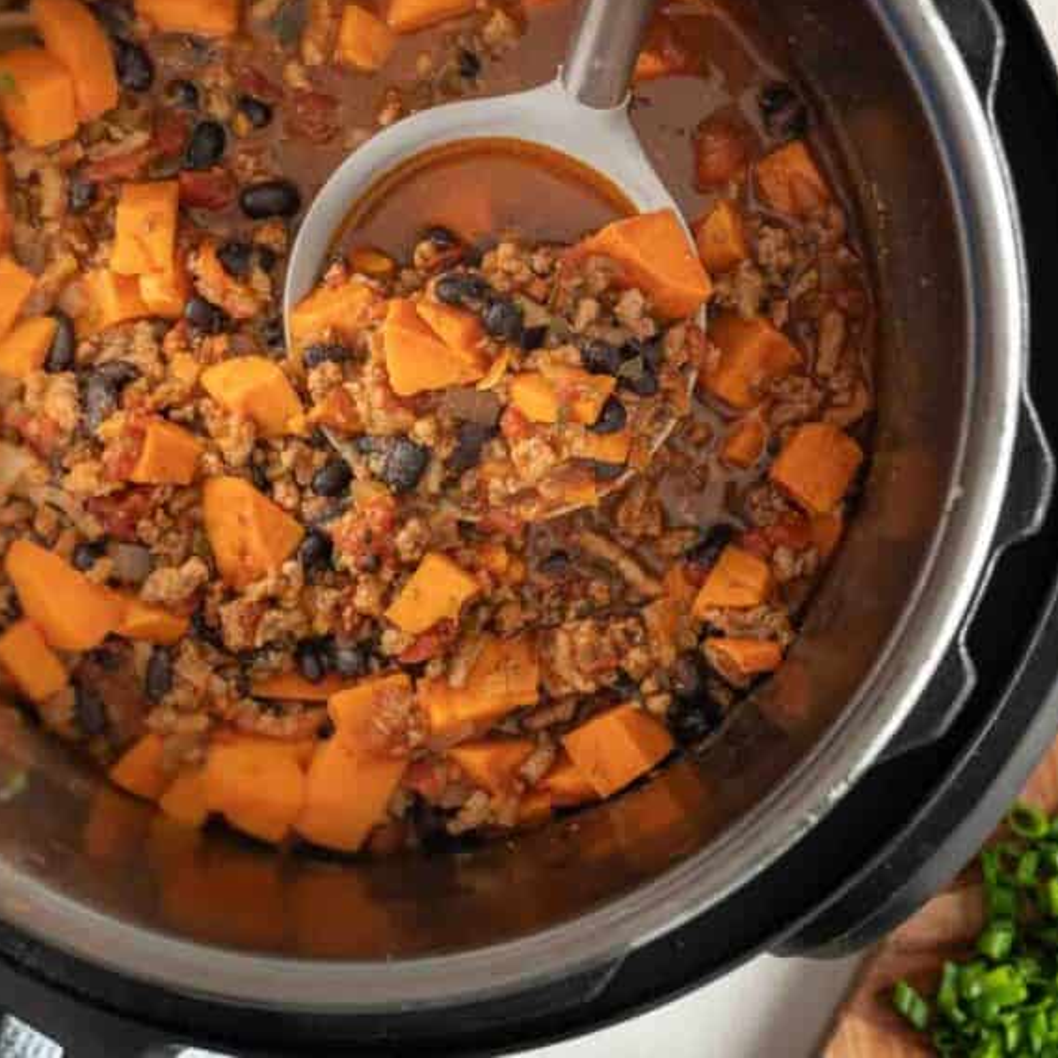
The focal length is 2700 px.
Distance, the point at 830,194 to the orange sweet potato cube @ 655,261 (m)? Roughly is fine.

0.04 meters

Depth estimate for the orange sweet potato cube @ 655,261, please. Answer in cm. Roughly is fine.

About 51 centimeters from the camera.

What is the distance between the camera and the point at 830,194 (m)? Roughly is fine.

About 0.53 meters from the camera.

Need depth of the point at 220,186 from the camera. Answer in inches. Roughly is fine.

Estimated at 21 inches.

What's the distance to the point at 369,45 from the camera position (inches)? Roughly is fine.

I'd estimate 21 inches.

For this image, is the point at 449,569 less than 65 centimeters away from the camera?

Yes.

